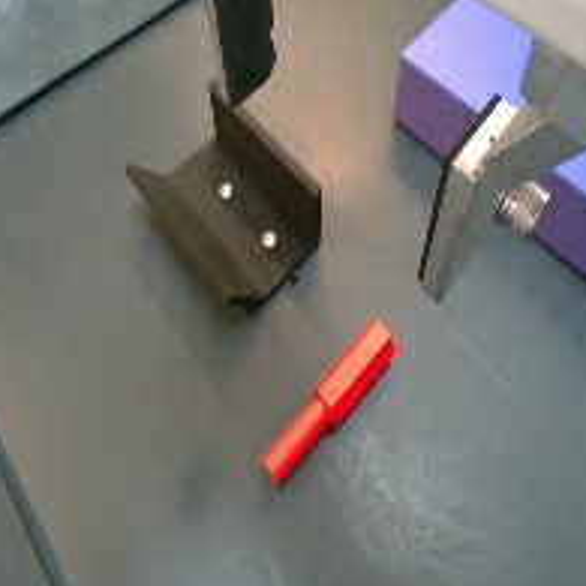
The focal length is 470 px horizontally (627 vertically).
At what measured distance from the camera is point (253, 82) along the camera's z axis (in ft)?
0.588

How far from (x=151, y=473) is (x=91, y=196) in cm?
18.4

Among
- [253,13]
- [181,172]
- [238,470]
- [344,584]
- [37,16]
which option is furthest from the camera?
[37,16]

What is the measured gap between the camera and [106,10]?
0.445 m

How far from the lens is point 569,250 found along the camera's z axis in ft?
1.095

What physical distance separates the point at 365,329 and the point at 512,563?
0.137 m

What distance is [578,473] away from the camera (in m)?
0.284

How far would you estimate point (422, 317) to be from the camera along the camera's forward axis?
330 millimetres

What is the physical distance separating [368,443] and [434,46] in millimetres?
239

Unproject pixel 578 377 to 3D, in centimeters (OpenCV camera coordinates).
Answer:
(19.2, 4.3, 30.8)

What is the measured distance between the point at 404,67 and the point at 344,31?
4.64 inches

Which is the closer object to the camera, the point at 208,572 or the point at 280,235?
the point at 208,572

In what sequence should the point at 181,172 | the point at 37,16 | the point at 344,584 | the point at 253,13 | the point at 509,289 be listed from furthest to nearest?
1. the point at 37,16
2. the point at 181,172
3. the point at 509,289
4. the point at 344,584
5. the point at 253,13

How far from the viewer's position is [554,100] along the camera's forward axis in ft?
0.280

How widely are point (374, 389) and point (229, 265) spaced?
0.118m

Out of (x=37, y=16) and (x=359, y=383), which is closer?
(x=359, y=383)

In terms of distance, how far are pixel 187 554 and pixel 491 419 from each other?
0.196 m

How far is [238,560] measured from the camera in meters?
0.273

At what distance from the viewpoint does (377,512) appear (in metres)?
0.280

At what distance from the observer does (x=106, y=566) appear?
0.898 ft

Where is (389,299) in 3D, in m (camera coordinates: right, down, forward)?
(0.069, 0.003, 0.337)

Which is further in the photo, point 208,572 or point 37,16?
point 37,16

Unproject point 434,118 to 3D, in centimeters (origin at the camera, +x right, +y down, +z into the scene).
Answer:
(11.4, -10.6, 36.9)
